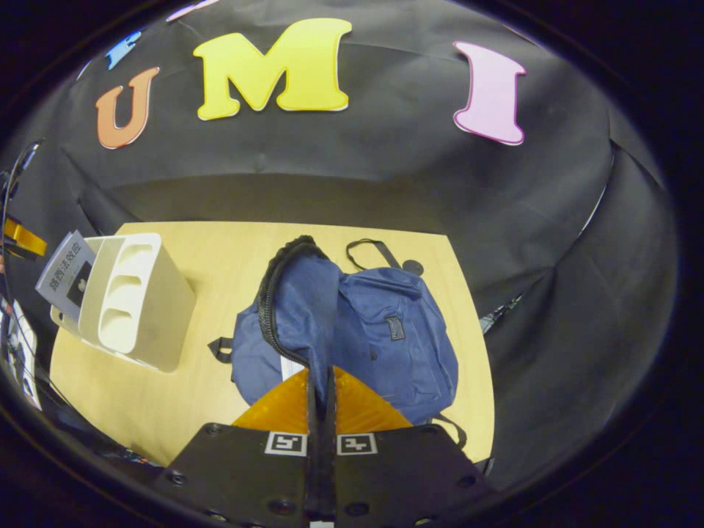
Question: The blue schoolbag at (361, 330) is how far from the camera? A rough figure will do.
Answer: 39 centimeters

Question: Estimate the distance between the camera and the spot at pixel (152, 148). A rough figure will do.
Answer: 38 centimeters

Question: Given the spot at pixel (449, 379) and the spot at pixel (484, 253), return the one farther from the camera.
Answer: the spot at pixel (484, 253)

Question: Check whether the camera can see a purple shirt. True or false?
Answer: false

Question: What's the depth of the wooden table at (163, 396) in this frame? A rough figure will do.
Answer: 26 centimeters

